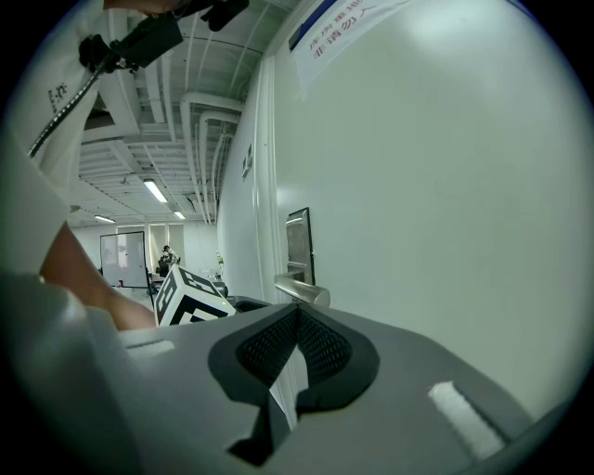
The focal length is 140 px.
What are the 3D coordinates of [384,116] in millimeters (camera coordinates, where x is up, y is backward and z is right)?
(137, -117, 100)

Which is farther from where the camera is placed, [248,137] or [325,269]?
[248,137]

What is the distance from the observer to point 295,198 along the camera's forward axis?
284 mm

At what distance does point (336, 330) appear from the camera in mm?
66

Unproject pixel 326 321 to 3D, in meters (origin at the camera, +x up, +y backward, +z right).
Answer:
(-0.052, -0.076, 0.017)

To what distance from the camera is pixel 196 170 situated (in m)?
1.672

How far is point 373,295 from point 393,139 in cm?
18.0

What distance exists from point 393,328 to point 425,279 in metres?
0.077

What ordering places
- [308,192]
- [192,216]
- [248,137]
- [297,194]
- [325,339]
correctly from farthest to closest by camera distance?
[192,216] > [248,137] > [297,194] > [308,192] > [325,339]

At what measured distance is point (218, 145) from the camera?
1.221 metres

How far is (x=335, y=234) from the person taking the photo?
20.0 cm

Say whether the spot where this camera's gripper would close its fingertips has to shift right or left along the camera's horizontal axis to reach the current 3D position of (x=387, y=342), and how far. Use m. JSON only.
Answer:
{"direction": "right", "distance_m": 0.051}

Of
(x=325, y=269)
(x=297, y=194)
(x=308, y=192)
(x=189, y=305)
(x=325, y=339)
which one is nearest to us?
(x=325, y=339)

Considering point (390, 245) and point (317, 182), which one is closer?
point (390, 245)

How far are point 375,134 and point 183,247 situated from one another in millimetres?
4812

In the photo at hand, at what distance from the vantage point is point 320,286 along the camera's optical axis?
23.0cm

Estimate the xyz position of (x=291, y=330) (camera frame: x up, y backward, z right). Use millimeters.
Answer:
(-71, -92, -5)

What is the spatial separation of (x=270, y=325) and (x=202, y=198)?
3307 millimetres

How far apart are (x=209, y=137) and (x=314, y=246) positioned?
180.4 cm

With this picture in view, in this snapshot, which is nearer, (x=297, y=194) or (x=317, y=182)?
(x=317, y=182)

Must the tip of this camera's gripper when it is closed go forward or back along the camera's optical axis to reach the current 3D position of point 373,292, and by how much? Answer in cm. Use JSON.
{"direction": "forward", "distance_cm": 4.3}

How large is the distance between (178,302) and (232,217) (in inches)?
41.39

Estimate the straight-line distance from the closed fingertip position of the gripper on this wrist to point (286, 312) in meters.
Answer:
0.016

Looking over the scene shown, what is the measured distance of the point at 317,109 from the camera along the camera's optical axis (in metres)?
0.207

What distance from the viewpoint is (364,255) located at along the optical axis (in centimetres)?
16.1

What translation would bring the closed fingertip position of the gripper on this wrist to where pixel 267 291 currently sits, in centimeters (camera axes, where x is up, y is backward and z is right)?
(-11.5, -28.6, -8.3)

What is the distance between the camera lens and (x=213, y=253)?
11.720 feet
